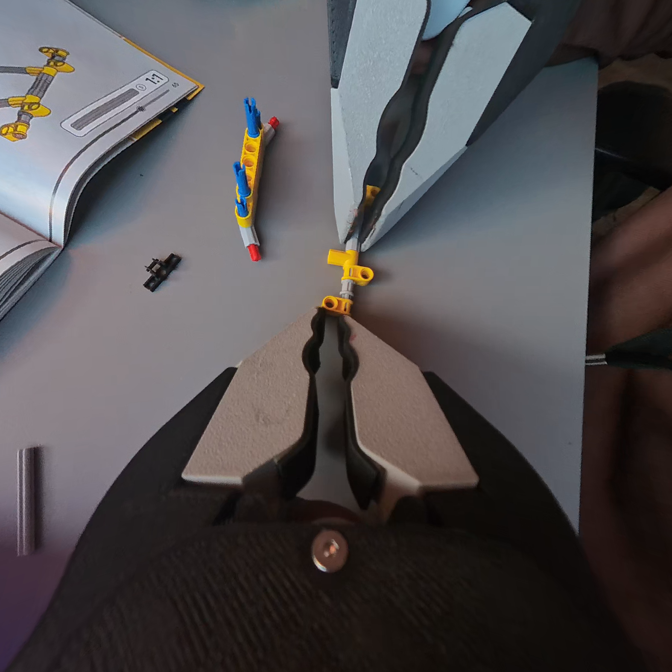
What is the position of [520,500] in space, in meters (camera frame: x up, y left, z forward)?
(-0.033, -0.037, 0.061)

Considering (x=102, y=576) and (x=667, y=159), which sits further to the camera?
(x=667, y=159)

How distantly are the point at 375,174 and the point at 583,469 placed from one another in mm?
217

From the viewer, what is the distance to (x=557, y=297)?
180mm

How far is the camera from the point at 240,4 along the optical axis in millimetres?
186

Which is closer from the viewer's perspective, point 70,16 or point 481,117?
point 481,117

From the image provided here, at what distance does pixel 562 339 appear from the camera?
0.175m

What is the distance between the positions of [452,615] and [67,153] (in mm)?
200

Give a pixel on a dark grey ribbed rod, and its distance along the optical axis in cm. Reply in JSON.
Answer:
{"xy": [26, 500], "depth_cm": 11.8}

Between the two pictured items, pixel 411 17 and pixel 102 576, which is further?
pixel 411 17

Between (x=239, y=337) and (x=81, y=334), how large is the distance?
0.227 feet

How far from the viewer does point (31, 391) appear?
5.05 inches

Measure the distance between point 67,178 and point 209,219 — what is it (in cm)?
5.8

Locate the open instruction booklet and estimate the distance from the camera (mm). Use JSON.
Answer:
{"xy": [70, 142], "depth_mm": 133}

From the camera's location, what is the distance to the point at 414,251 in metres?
0.172

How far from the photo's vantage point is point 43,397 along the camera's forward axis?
5.06 inches

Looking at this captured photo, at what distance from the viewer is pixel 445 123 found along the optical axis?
127 mm

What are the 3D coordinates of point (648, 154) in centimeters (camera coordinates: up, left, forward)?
(16.6, -28.5, 28.1)

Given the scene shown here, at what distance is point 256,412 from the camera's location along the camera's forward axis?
3.12 inches
